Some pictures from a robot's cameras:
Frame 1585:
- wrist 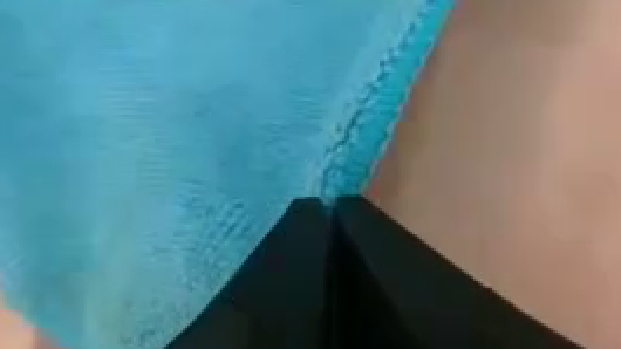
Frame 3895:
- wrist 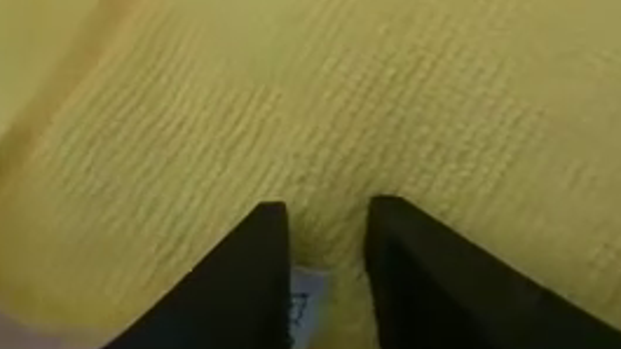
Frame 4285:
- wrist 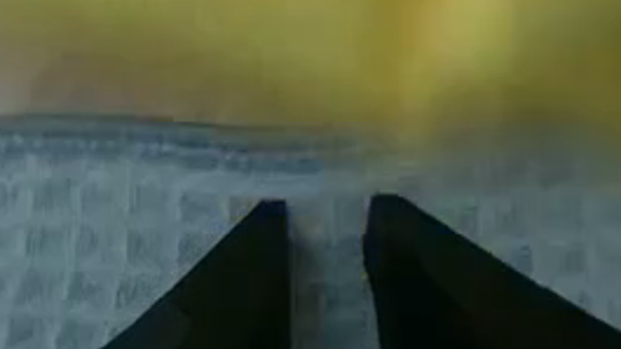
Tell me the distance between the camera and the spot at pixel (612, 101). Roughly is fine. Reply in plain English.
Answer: About 10 cm.
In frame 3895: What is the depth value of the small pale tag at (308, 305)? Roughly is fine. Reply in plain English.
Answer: The small pale tag at (308, 305) sits about 12 cm away.
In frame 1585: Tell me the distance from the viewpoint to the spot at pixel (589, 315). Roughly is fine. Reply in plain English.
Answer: It's about 16 cm away.
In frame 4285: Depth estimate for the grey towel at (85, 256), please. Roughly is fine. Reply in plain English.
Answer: That's 11 cm.
